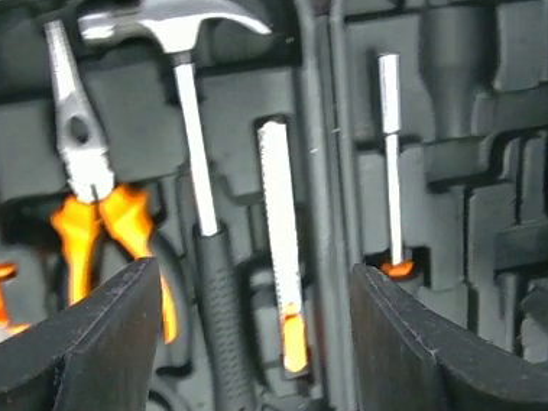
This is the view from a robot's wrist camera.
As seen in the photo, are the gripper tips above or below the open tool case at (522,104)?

Below.

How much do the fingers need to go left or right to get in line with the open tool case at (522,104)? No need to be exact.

13 cm to the right.

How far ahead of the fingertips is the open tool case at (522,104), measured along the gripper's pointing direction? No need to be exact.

13 cm.

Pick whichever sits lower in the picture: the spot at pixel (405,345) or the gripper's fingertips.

The spot at pixel (405,345).

